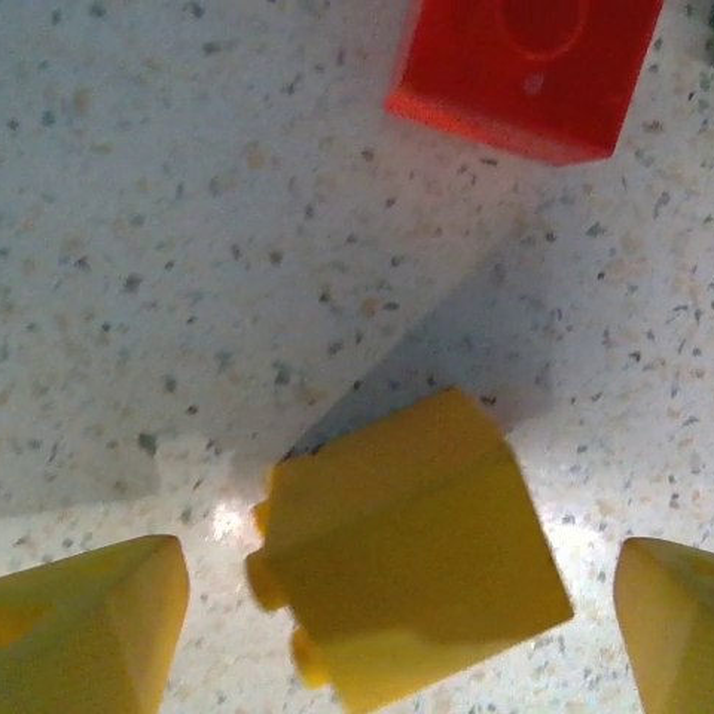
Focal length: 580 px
<question>vertically in the picture, does the yellow brick near (405,543) go down or up to reach the red brick near (524,67)?</question>
<answer>Up</answer>
<question>Someone wants to drag the yellow brick near (405,543) to the red brick near (524,67). Do they drag it right or left in the picture?</question>
<answer>Right</answer>
